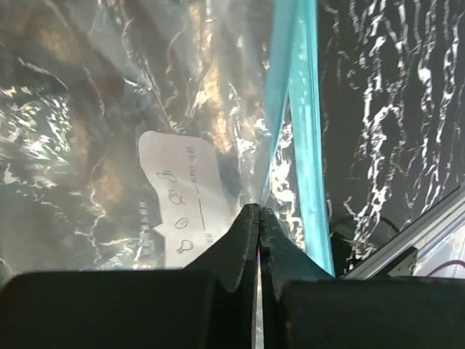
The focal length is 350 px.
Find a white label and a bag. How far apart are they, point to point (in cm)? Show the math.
White label: at (179, 167), depth: about 24.7 cm
Bag: at (133, 77), depth: about 20.5 cm
Gap in the image plane: about 5.6 cm
Depth gap = 24.7 - 20.5 = 4.2 cm
Distance = sqrt(gap in the image plane^2 + depth gap^2) = sqrt(5.6^2 + 4.2^2) = 7.0 cm
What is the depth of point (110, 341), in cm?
3.0
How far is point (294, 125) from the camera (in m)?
0.300
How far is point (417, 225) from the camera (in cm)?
55.5
